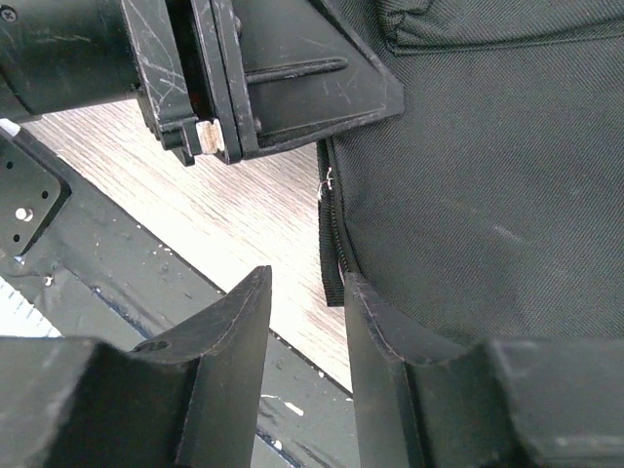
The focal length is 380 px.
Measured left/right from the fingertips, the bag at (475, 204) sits 7.8 centimetres right.
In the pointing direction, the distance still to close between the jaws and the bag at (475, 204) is 4.3 centimetres.
